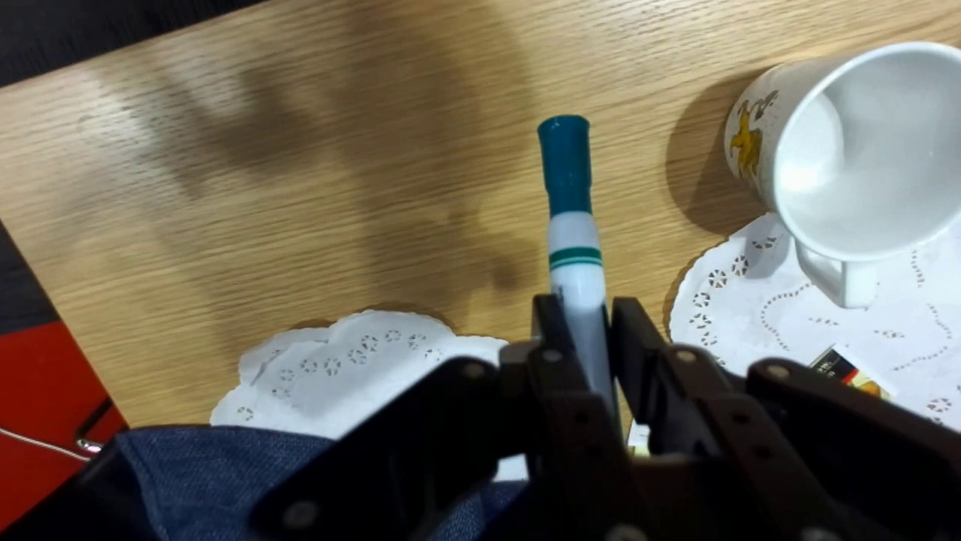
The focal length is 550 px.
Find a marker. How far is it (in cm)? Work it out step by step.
Location: (576, 256)
Opposite edges: (550, 276), (603, 271)
Span in pixels = √((603 − 550)² + (276 − 271)²) = 53 px
True span ≈ 1.7 cm
Distance from the camera = focal length × true span / span in pixels = 550 × 1.7 / 53 = 17.6 cm
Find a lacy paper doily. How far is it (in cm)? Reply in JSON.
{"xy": [750, 300], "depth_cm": 35.5}
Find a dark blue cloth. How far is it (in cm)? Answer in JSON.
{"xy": [225, 481], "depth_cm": 42.0}
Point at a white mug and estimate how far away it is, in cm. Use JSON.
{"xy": [848, 164], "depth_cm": 29.9}
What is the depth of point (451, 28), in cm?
30.2
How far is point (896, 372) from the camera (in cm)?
37.1
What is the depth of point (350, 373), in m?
0.380
